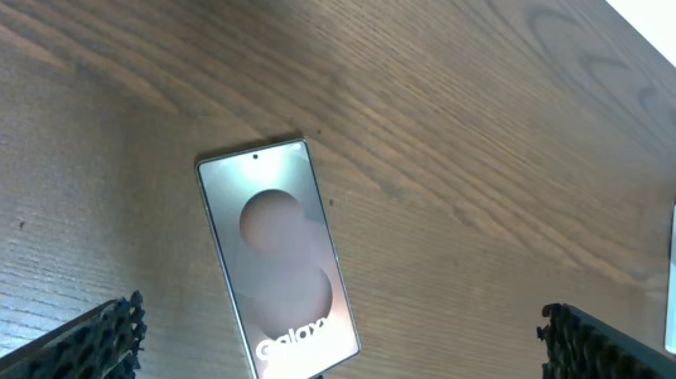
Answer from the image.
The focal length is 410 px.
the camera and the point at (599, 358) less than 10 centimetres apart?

Yes.

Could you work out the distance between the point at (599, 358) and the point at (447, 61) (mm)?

Approximately 339 millimetres.

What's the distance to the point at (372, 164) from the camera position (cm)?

Approximately 32.8 centimetres.

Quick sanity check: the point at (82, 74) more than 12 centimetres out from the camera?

Yes.

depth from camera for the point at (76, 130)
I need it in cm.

Approximately 23.5 centimetres.

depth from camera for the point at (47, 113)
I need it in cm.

Approximately 22.9 centimetres.

